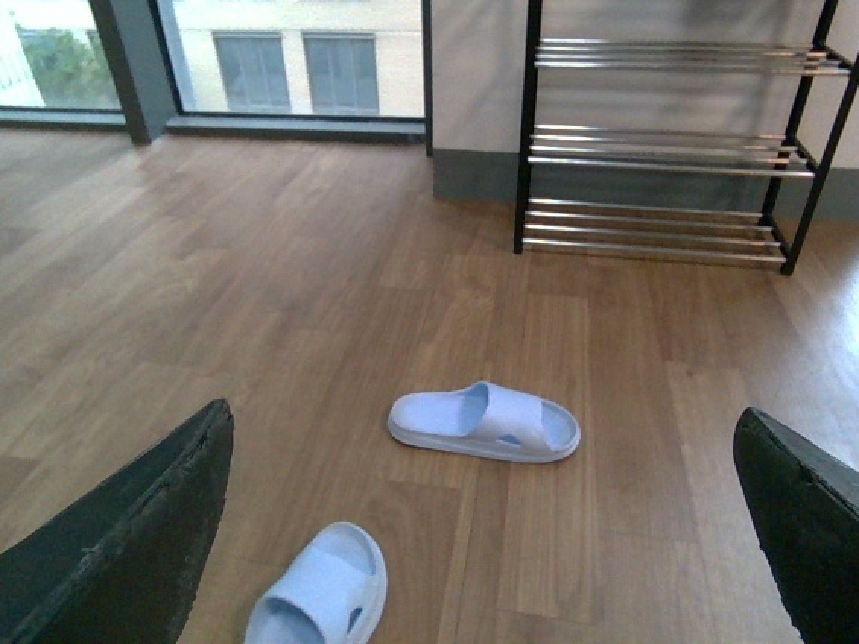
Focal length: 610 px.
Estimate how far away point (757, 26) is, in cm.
109.7
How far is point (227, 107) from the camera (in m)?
2.029
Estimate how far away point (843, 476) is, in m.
0.080
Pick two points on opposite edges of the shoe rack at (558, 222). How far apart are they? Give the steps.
Actual size ≈ 53.5 cm
Opposite edges: (525, 76), (854, 95)
Size in the image = sqrt((854 - 525)^2 + (95 - 76)^2) = 330 px
